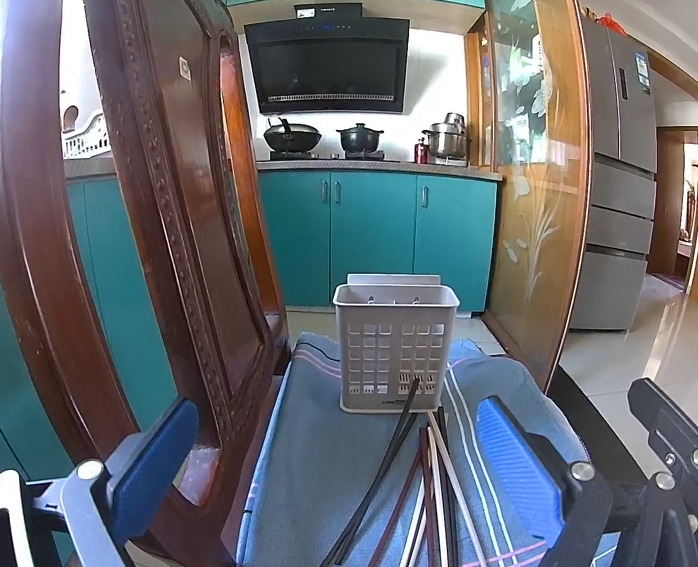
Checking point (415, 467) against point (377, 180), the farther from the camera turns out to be point (377, 180).
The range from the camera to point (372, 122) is 191 centimeters.
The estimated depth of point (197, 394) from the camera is 21 centimeters.
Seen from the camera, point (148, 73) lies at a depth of 17 centimeters.
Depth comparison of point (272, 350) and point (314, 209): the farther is point (314, 209).
